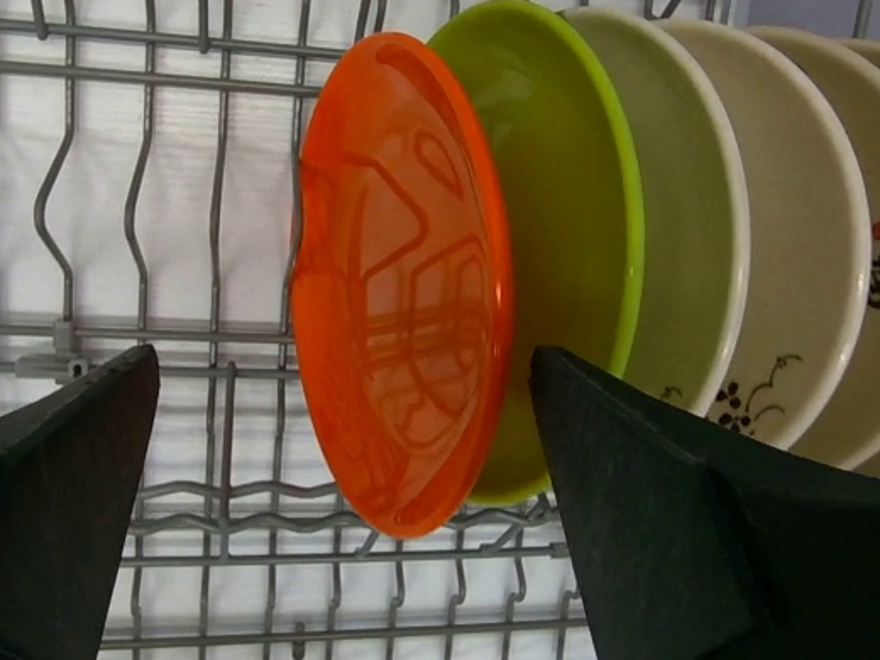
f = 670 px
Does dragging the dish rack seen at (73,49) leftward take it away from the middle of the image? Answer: yes
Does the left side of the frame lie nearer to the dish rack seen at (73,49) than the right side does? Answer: yes
